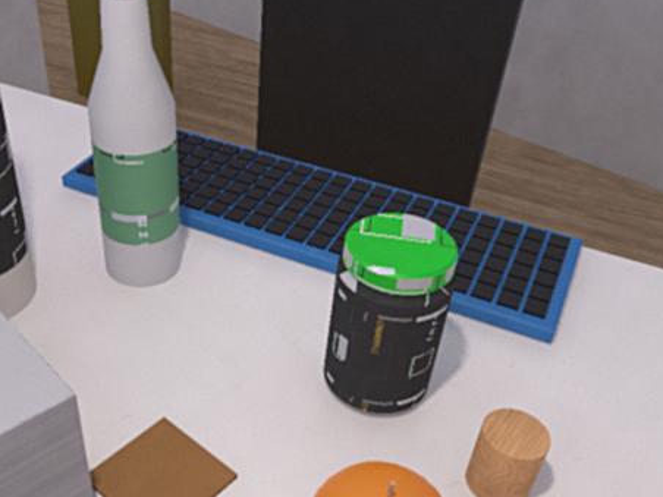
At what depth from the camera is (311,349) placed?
535 millimetres

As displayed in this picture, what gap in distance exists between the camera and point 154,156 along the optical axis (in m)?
0.513

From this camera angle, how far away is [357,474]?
37.1cm

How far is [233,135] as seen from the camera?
2.773m

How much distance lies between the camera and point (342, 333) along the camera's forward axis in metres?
0.464

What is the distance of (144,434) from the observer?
0.452 meters

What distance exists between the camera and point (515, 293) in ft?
1.912

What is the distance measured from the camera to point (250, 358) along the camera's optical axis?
522mm

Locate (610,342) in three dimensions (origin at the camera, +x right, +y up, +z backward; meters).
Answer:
(0.200, -0.069, -0.575)

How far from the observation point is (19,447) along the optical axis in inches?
13.52
